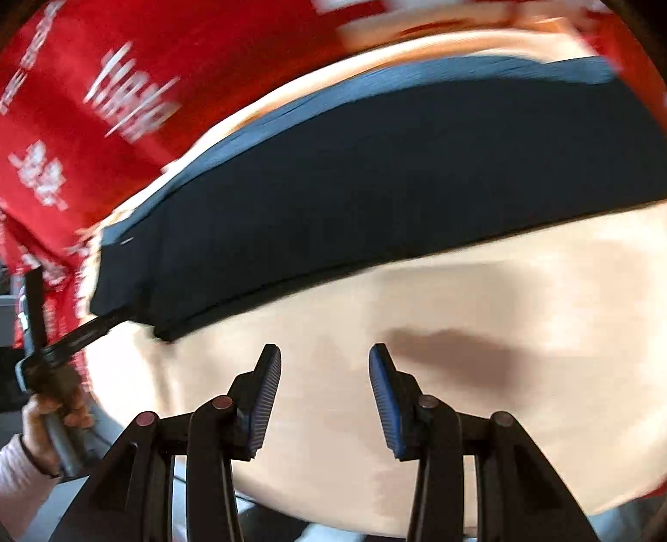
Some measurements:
- the point at (x=343, y=490) observed depth: 16.0 cm
- the point at (x=420, y=219) camera depth: 17.5 cm
- the point at (x=469, y=307) distance from viewpoint: 14.8 cm
- the point at (x=365, y=464) camera range: 15.6 cm
- less depth (the point at (x=544, y=366) vs the point at (x=453, y=184)): The point at (x=544, y=366)
- the point at (x=449, y=287) camera depth: 15.4 cm
- dist the point at (x=420, y=219) to the point at (x=449, y=287): 5.1 cm
- direct distance the point at (x=365, y=464)–the point at (x=453, y=184): 21.0 cm
